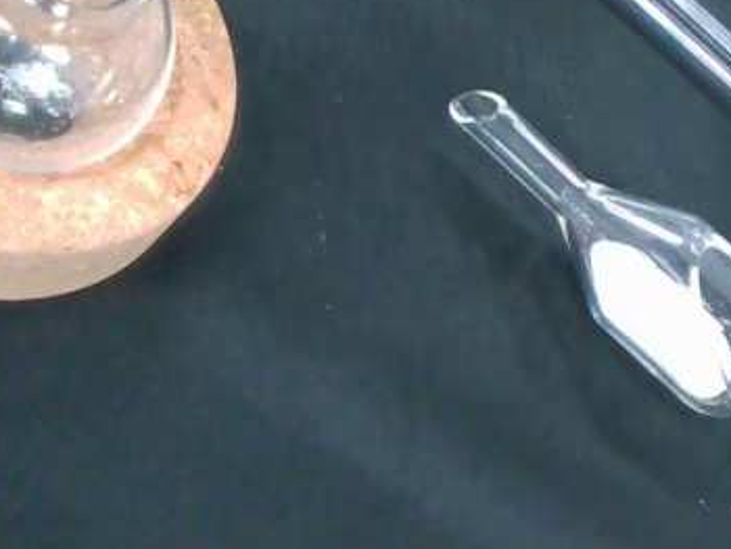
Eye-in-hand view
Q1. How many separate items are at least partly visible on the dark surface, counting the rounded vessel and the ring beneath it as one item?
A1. Three items

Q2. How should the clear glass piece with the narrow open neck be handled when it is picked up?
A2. It should be gripped gently and kept level, as it is fragile and its white contents could spill.

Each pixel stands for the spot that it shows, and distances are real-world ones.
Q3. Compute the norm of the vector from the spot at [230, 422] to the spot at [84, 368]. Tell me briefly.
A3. 31 millimeters

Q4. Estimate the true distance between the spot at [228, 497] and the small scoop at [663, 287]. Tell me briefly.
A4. 123 millimeters

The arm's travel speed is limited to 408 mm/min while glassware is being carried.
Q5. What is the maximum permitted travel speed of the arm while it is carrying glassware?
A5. The maximum permitted travel speed is 408 mm/min.

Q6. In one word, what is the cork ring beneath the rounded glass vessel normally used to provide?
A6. Support

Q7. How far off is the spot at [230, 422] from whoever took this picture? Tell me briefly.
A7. Maybe 260 millimeters.

